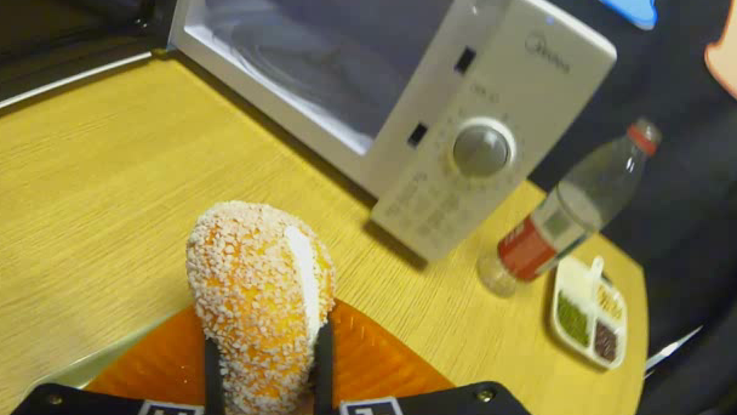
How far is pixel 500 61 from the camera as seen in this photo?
22.2 cm

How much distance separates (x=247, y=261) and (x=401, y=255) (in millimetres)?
229

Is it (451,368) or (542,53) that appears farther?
(451,368)

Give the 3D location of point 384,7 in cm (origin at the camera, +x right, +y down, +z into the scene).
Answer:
(3.8, -30.9, 47.4)

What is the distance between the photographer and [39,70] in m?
0.225

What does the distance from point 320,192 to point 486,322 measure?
0.205 metres

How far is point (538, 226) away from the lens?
317mm

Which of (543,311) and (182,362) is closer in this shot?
(182,362)

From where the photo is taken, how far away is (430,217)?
30.4 cm

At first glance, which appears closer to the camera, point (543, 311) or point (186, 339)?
point (186, 339)

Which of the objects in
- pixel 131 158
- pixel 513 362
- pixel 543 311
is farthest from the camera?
pixel 543 311

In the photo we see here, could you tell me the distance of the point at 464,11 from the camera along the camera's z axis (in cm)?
23.8

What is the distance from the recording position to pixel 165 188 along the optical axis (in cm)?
26.2

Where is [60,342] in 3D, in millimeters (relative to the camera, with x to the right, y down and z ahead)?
(-162, 99, 155)

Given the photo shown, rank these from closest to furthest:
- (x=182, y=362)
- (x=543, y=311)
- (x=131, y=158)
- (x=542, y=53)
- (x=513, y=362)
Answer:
1. (x=182, y=362)
2. (x=542, y=53)
3. (x=131, y=158)
4. (x=513, y=362)
5. (x=543, y=311)

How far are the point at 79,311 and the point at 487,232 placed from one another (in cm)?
39.0

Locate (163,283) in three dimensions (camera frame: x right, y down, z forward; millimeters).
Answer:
(-125, 60, 216)

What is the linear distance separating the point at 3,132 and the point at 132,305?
0.204 m

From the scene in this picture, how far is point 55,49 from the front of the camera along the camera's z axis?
23.1 centimetres

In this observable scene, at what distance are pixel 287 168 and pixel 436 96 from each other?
152 mm

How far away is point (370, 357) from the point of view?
0.361 feet

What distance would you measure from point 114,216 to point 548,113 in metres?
0.302

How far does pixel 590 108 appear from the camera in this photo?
560 mm
